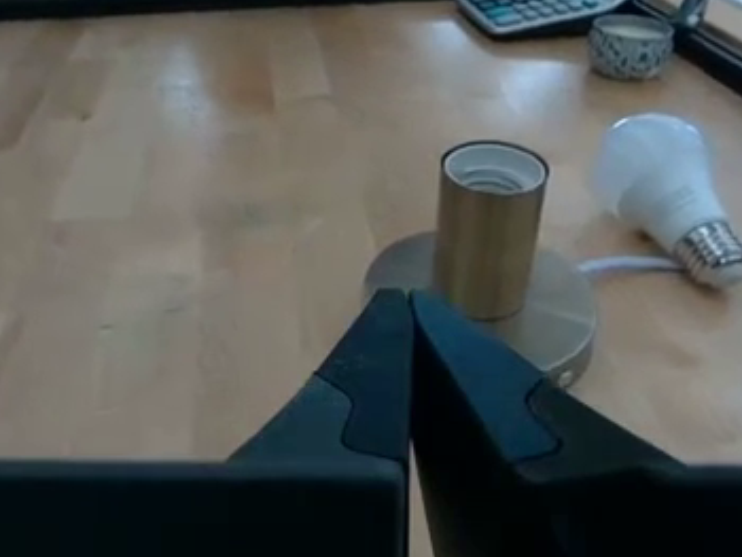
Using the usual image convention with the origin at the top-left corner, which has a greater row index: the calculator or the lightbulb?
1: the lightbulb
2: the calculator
1
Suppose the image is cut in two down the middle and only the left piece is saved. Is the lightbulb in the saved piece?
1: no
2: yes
1
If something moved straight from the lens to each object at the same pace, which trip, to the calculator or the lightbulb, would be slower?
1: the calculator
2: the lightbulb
1
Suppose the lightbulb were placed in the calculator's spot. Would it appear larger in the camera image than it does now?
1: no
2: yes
1
